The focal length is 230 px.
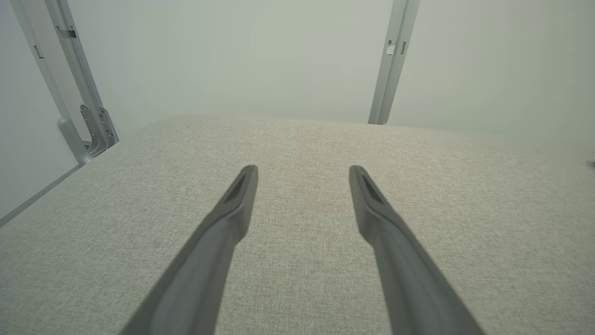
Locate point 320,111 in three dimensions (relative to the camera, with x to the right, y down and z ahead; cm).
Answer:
(8.3, -19.5, 78.2)

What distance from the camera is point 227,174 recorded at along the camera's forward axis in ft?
0.985

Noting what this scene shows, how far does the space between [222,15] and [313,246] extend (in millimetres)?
712

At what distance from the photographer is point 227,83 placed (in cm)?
75.4

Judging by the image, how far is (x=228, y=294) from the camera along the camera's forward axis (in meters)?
0.186

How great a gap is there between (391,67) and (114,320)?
80.1cm

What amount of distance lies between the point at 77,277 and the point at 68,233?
62 millimetres

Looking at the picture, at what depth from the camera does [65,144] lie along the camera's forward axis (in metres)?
0.710

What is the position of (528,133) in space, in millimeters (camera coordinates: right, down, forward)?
(800, -117, 749)

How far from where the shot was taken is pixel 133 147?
14.57 inches

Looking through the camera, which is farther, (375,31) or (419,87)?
(419,87)

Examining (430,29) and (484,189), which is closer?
(484,189)

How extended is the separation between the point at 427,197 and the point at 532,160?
0.840ft

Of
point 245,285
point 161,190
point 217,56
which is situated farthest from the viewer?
point 217,56

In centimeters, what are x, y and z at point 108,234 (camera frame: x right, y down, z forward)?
(-19.1, 6.8, 22.6)

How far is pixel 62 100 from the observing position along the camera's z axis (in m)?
0.685

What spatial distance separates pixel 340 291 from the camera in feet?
0.621

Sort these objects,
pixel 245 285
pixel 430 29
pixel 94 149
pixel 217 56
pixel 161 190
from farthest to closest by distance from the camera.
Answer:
pixel 94 149 > pixel 217 56 > pixel 430 29 > pixel 161 190 > pixel 245 285

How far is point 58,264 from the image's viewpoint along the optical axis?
0.651 feet

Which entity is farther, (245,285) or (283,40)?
(283,40)

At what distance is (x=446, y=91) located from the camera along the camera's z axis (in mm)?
715

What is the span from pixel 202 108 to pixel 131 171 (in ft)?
1.818

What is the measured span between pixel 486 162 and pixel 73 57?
116.8 centimetres
